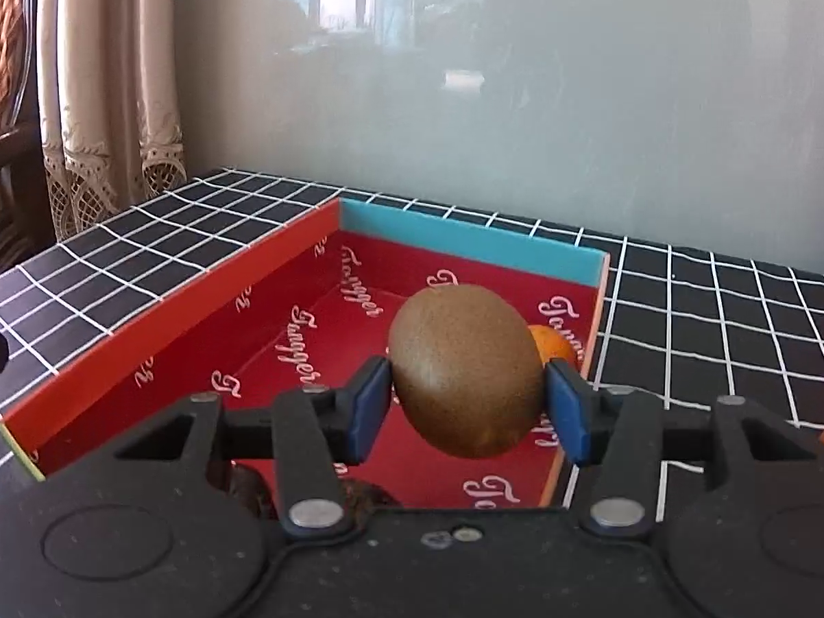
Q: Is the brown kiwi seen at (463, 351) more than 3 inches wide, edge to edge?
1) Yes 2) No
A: 2
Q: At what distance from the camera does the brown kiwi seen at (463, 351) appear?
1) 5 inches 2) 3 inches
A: 1
